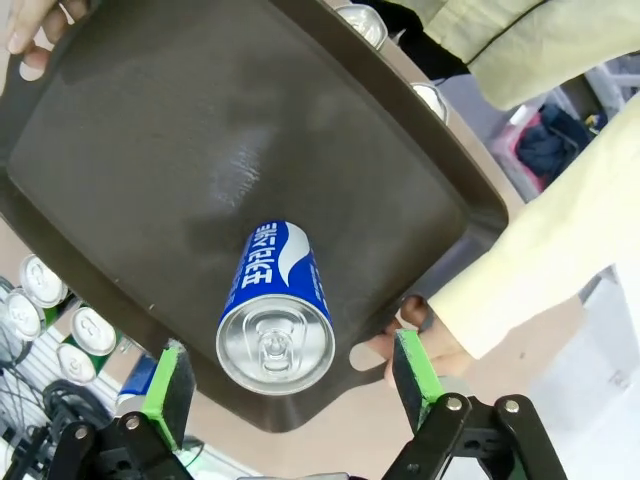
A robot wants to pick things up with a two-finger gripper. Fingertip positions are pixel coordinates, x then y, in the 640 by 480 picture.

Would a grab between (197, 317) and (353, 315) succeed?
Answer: Yes

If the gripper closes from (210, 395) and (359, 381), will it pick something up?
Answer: No

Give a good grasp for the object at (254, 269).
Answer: [[201, 314], [349, 317]]

